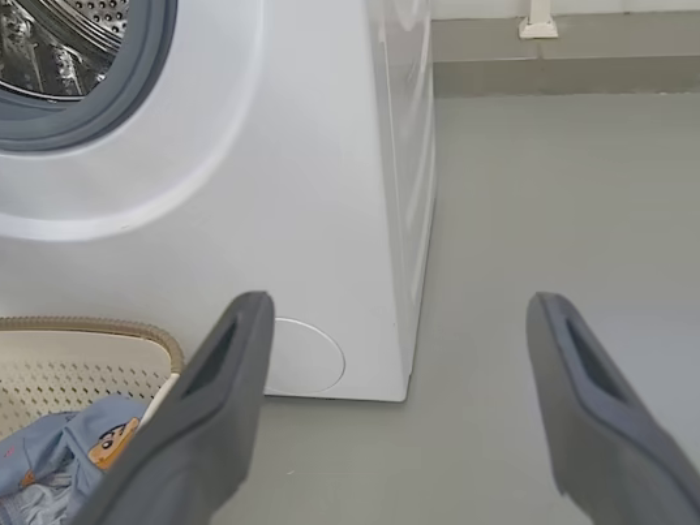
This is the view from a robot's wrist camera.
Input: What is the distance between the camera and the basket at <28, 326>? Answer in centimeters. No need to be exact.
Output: Approximately 60 cm.
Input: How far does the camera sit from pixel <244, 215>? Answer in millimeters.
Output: It's about 498 mm away.
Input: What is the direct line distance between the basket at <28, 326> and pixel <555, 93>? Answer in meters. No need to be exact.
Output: Estimated: 0.91 m.
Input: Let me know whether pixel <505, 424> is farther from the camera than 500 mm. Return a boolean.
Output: true
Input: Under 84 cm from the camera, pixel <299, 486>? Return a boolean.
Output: true
